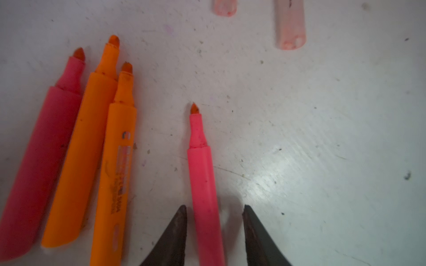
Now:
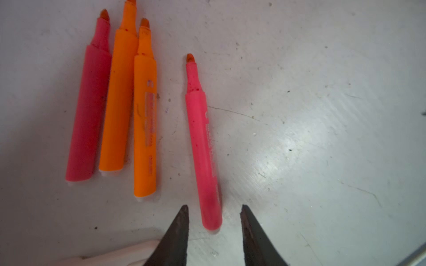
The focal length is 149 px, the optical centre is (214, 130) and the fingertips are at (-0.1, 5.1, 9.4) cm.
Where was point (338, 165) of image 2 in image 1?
[332, 231]
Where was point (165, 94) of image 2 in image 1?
[144, 145]
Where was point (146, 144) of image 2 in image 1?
[112, 210]
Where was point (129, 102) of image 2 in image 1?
[96, 154]
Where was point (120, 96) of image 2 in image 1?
[85, 149]
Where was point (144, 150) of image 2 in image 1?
[109, 218]
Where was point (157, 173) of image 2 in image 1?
[125, 242]
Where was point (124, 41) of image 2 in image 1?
[99, 85]
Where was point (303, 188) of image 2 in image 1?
[297, 258]
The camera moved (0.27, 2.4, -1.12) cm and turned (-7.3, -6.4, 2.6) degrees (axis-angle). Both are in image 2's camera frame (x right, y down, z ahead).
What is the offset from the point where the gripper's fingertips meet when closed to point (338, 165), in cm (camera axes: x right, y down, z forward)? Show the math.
Same point in image 1: (332, 231)
Lens distortion: small, but non-square pixels can throw off triangulation
Estimated depth ~ 11.3 cm
Right of the camera ~ 9.4 cm
Down from the camera ~ 2.5 cm
Offset = (right, down, depth) - fingertips = (9.4, 2.5, 11.3) - (-0.1, 5.1, 9.4) = (9.5, -2.6, 1.9) cm
Between the fingers? no
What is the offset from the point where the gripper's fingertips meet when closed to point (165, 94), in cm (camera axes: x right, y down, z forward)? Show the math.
Same point in image 1: (144, 145)
Lens distortion: small, but non-square pixels can throw off triangulation
Estimated depth ~ 11.5 cm
Right of the camera ~ -3.8 cm
Down from the camera ~ -2.6 cm
Offset = (right, down, depth) - fingertips = (-3.8, -2.6, 11.5) - (-0.1, 5.1, 9.4) = (-3.7, -7.7, 2.1) cm
Between the fingers? no
